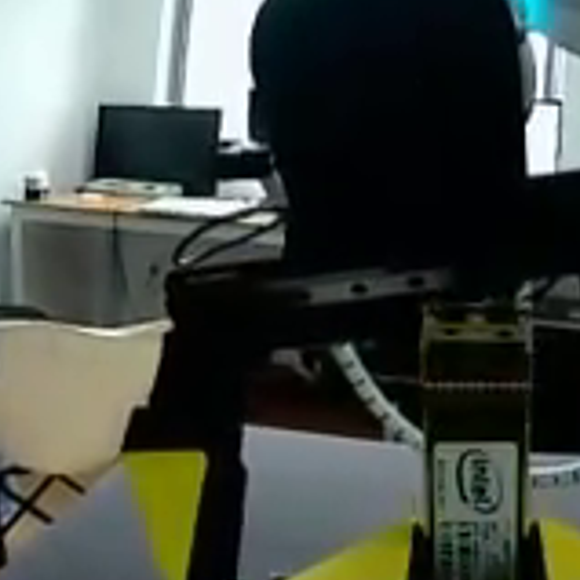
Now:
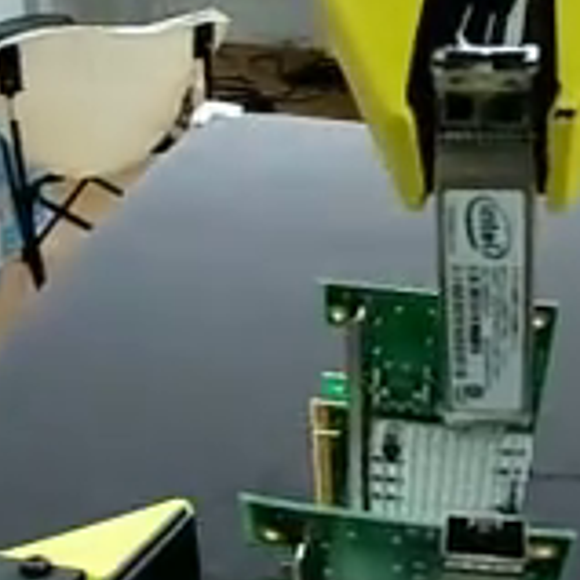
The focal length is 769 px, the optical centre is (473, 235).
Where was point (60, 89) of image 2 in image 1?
[29, 381]
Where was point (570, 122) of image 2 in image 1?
moved
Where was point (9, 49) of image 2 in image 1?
out of view
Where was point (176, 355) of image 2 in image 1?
out of view
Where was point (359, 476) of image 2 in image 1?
out of view
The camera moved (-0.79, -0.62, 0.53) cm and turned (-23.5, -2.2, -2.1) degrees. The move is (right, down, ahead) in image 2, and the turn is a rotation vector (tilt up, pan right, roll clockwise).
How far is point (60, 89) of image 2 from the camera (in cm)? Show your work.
In image 1: (29, 381)
Lens distortion: too large to triangulate
Estimated depth ≈ 122.7 cm
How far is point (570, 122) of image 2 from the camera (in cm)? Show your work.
In image 1: it moved, so can't triangulate
Estimated depth ≈ 13.1 cm
